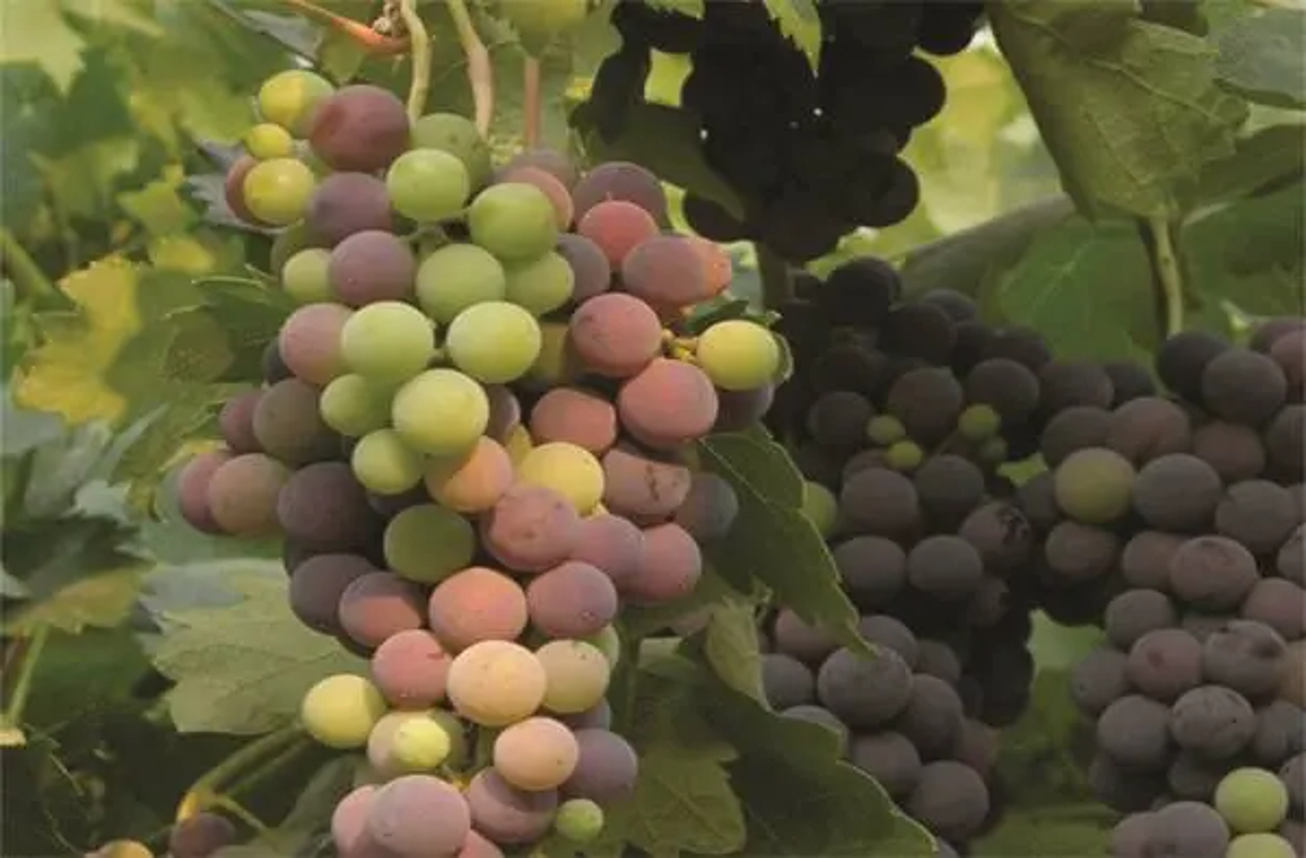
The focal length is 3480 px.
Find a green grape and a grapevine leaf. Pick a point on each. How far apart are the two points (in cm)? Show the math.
Green grape: at (388, 340), depth ≈ 57.5 cm
Grapevine leaf: at (244, 658), depth ≈ 73.8 cm
Offset across the image ≈ 7.6 cm
Depth offset = 73.8 − 57.5 = 16.3 cm
Straight-line distance = √(offset across the image² + depth offset²) = √(7.6² + 16.3²) = 18.0 cm
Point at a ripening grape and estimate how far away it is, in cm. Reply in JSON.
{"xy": [497, 682], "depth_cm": 57.5}
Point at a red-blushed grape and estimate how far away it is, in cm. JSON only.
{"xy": [532, 528], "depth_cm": 58.4}
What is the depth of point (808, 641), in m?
0.757
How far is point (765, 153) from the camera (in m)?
0.778
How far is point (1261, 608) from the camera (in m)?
0.755
